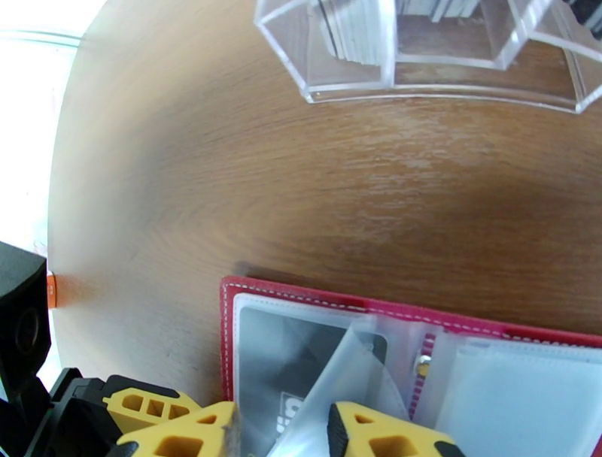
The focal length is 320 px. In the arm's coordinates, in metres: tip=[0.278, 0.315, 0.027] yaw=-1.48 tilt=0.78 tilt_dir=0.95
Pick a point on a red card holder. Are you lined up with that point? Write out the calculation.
Red card holder: pixel (232, 284)
Spot straight below the gripper: (317, 396)
Offset right in the picture ≈ -0.042 m
Offset up in the picture ≈ 0.035 m
Picture right, in the arm's axes = (cos(yaw), sin(yaw)) = (cos(-1.48), sin(-1.48)) = (0.091, -0.996)
Picture up, in the arm's axes = (-sin(yaw), cos(yaw)) = (0.996, 0.091)
Move = offset right × picture right + offset up × picture up = -0.042 × (0.091, -0.996) + 0.035 × (0.996, 0.091) = (0.031, 0.045) m
Target = tip + move = (0.278, 0.315) + (0.031, 0.045) = (0.309, 0.360) m
Length of the move = √(0.031² + 0.045²) = 0.055 m
Lined up (within 0.02 m)? 0.055 ≥ 0.02, so no
